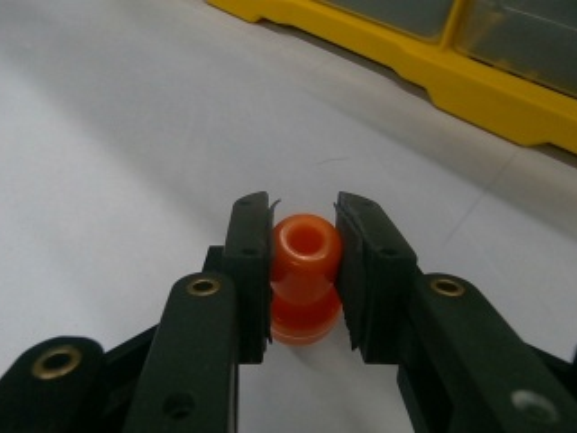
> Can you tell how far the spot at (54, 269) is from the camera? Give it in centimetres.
14.6
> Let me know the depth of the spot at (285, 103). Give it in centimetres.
21.6
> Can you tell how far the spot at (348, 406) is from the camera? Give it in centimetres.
12.2
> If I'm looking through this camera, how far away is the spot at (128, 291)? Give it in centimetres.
14.2
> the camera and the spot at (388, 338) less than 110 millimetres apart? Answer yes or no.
Yes.
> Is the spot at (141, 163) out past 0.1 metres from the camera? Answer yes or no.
Yes.
